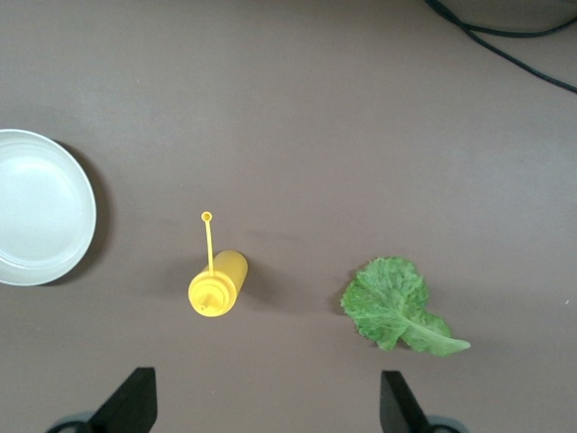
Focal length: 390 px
Q1. Scanning the image from left to right, is the yellow squeeze bottle @ (213, 289) passed before the lettuce @ (386, 297)?
A1. yes

Q2. To check whether a tray fits between them, you run a ruler from the lettuce @ (386, 297) toward the yellow squeeze bottle @ (213, 289). Which way in the picture does it point, left or right?
A2. left

